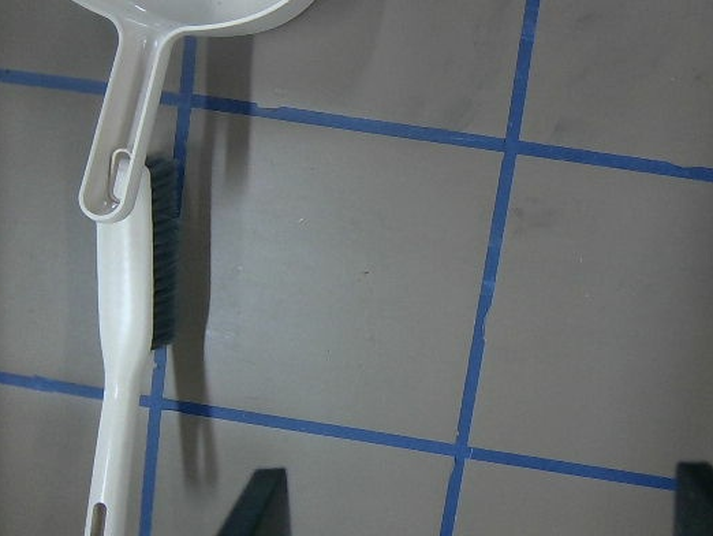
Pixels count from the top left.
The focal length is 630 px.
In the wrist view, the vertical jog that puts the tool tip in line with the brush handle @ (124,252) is 33 mm up.
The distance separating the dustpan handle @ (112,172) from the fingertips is 333 mm.
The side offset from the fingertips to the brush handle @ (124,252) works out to 223 mm to the left.
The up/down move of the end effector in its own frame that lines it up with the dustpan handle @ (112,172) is 85 mm up.
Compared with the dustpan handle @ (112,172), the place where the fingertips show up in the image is lower.
